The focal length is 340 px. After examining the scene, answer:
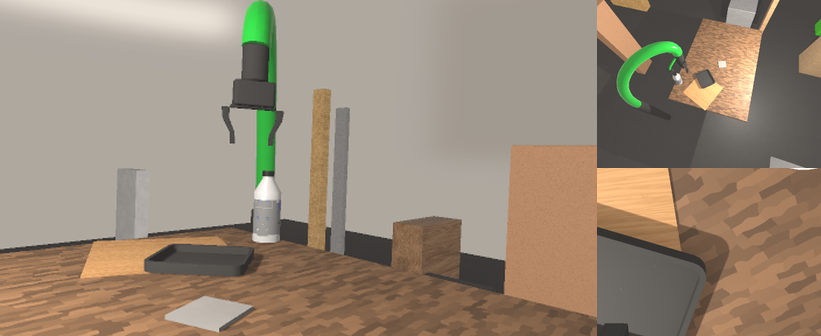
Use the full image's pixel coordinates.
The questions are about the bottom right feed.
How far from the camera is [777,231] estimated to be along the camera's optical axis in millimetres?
367

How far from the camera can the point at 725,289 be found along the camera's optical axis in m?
0.398

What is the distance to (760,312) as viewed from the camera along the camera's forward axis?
0.413 meters

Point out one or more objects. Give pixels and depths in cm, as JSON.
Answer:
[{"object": "tray", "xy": [616, 290], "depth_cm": 39.2}]

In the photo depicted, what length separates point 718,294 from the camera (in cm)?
40.1

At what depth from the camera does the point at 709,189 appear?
344 millimetres

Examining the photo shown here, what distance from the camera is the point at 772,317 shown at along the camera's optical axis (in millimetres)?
417

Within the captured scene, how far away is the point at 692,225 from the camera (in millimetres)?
362

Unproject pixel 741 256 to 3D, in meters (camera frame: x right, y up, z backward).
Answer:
(0.035, -0.005, -0.380)

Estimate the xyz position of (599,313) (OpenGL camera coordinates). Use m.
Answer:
(-0.128, -0.072, -0.406)

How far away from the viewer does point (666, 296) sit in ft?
1.299
